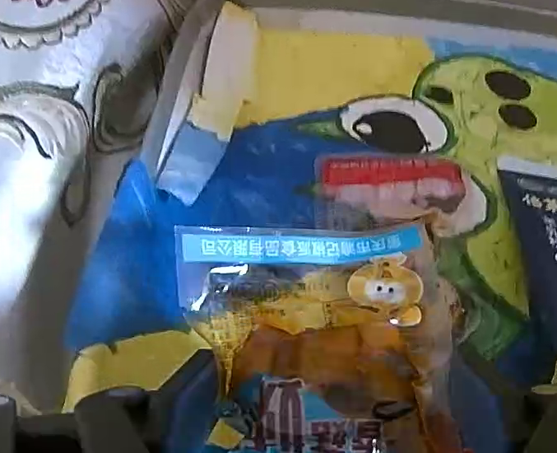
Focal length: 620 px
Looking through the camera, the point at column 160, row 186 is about 23 centimetres away.
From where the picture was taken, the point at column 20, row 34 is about 22 centimetres away.
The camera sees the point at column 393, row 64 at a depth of 31 centimetres.
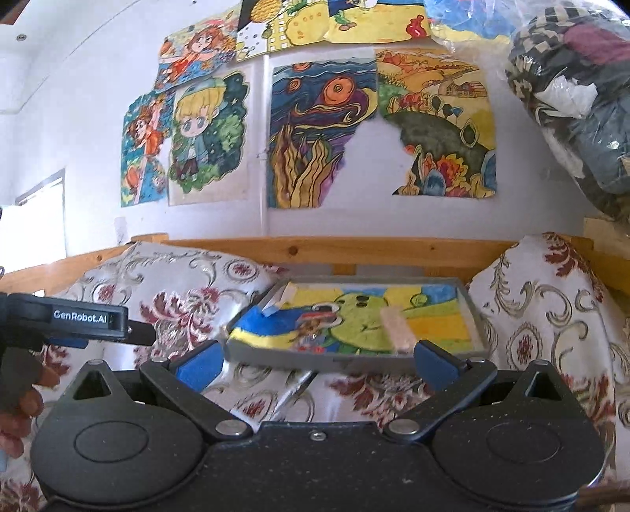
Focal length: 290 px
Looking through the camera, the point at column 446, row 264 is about 55 centimetres away.
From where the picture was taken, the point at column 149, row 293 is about 46 centimetres away.
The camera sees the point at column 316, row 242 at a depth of 61 centimetres.
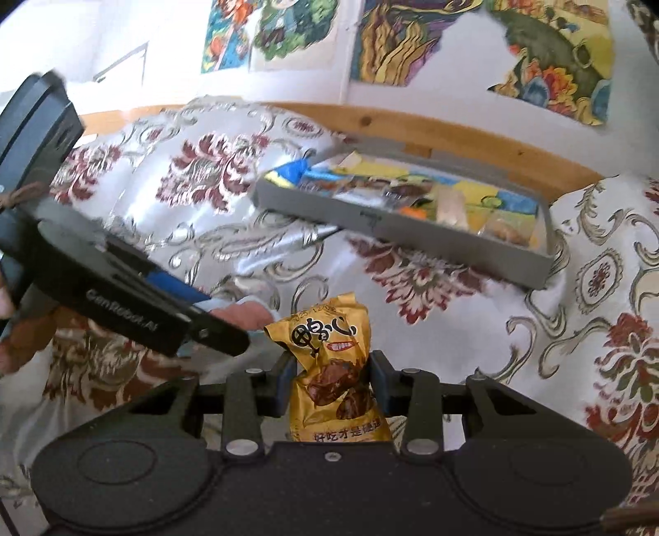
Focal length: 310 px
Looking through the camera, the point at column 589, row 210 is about 27 centimetres away.
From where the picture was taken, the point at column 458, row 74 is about 45 centimetres away.
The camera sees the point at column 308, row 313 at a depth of 16 centimetres.
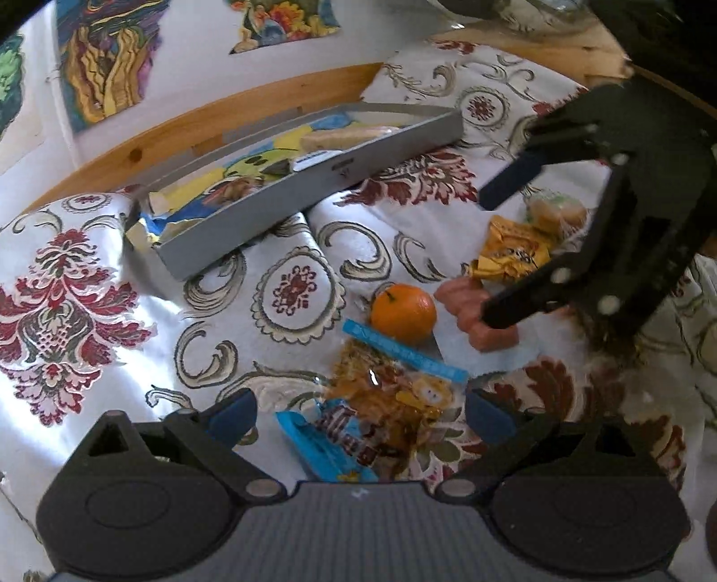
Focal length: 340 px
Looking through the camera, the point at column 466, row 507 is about 5 centimetres away.
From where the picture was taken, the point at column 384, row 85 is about 43 centimetres away.
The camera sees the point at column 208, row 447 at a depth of 7 centimetres.
